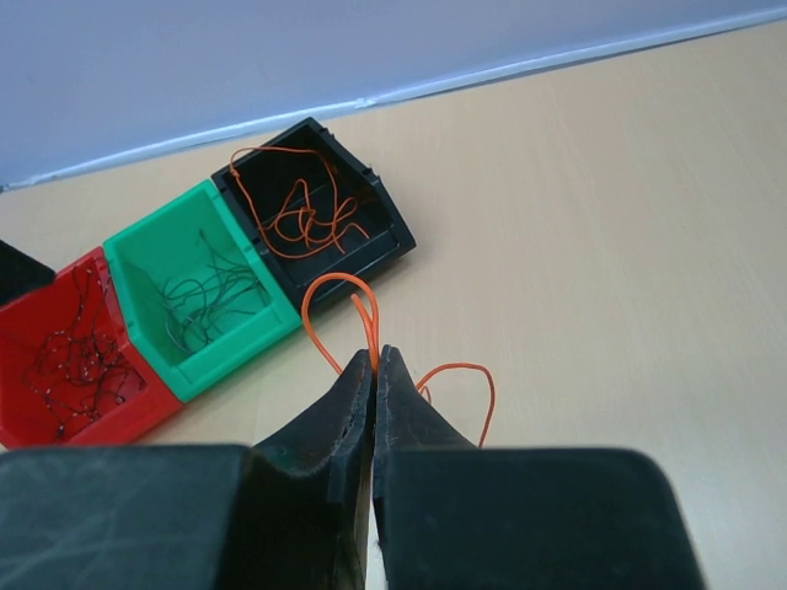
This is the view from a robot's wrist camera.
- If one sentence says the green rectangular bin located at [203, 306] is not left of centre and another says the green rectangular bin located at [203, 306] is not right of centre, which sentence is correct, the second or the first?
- The second
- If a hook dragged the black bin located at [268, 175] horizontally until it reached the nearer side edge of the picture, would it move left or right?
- Left
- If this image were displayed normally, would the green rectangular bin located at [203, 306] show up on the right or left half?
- Left
